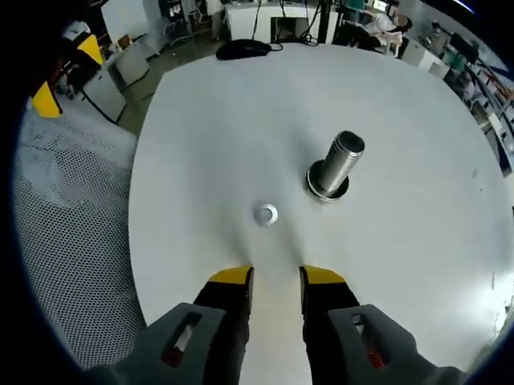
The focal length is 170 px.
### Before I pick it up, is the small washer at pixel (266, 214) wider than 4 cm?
No.

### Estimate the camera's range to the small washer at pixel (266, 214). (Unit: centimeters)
It's roughly 14.1 cm from the lens.

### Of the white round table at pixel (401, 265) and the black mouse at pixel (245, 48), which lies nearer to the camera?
Looks like the white round table.

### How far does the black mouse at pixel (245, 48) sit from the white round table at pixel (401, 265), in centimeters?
About 41.1 cm.

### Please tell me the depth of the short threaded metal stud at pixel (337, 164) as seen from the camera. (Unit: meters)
Roughly 0.099 m from the viewpoint.

